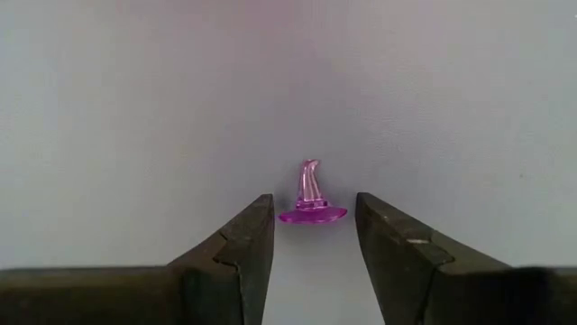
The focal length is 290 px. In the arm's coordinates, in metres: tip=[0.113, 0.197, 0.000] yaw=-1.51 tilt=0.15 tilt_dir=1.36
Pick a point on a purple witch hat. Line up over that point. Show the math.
Purple witch hat: pixel (313, 200)
Spot straight below the gripper: (314, 211)
Offset right in the picture ≈ -0.001 m
Offset up in the picture ≈ 0.004 m
Picture right, in the arm's axes = (cos(yaw), sin(yaw)) = (cos(-1.51), sin(-1.51)) = (0.061, -0.998)
Picture up, in the arm's axes = (-sin(yaw), cos(yaw)) = (0.998, 0.061)
Move = offset right * picture right + offset up * picture up = -0.001 * (0.061, -0.998) + 0.004 * (0.998, 0.061) = (0.004, 0.001) m
Goal = tip + move = (0.113, 0.197) + (0.004, 0.001) = (0.117, 0.198) m
Distance to move = sqrt(0.004^2 + 0.001^2) = 0.004 m
Lined up already (within 0.02 m)? 0.004 < 0.02, so yes
